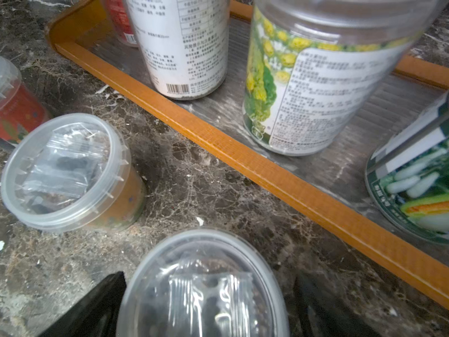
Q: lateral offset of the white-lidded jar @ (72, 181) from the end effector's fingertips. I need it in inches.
3.1 left

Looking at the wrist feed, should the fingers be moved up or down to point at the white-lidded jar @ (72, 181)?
up

